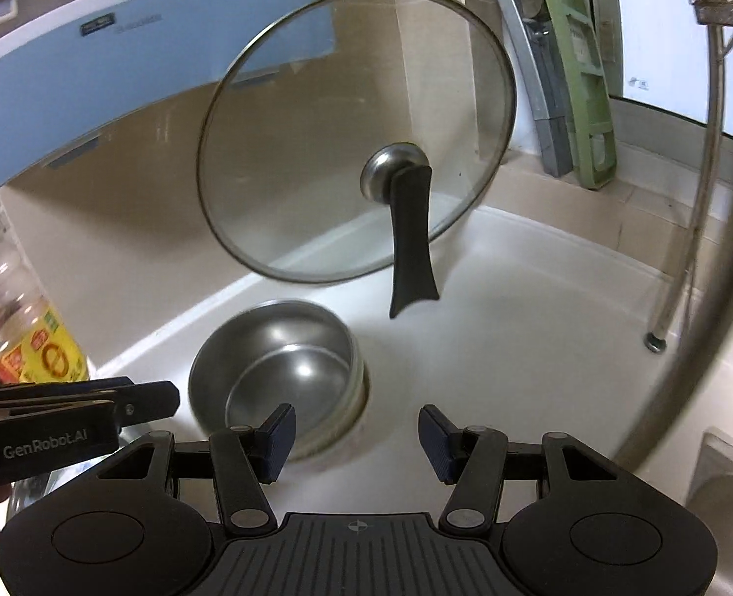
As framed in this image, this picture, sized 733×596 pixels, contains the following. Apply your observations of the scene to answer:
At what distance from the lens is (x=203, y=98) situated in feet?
0.910

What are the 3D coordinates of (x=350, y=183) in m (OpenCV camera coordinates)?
(-0.018, -0.140, 0.434)

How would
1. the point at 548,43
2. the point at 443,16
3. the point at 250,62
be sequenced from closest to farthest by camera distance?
the point at 250,62 → the point at 548,43 → the point at 443,16

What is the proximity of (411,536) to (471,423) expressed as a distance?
0.806 ft

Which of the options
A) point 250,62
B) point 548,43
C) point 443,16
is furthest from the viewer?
point 443,16

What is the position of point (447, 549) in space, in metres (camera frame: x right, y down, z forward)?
(0.013, 0.039, 0.047)

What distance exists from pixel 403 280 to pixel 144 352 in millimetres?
271

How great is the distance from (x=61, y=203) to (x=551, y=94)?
48.7 cm

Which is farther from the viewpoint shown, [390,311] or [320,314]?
[390,311]

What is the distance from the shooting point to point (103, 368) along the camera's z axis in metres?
0.295

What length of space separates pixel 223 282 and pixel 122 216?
0.132 m

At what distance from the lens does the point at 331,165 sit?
40.6 centimetres

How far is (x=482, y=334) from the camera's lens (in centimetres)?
35.4

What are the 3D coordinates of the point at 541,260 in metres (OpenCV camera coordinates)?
(0.214, -0.049, 0.415)

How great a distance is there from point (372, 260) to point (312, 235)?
87 millimetres

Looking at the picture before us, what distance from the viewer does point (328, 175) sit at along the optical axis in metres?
0.409

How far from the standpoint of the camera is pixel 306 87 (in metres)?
0.344

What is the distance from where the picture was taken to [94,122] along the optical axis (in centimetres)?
17.0

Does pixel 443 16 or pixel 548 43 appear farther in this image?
pixel 443 16

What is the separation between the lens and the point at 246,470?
0.231ft

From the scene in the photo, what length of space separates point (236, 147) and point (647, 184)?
46.9cm

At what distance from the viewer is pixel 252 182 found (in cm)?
34.8

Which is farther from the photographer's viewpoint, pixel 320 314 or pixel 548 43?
pixel 548 43
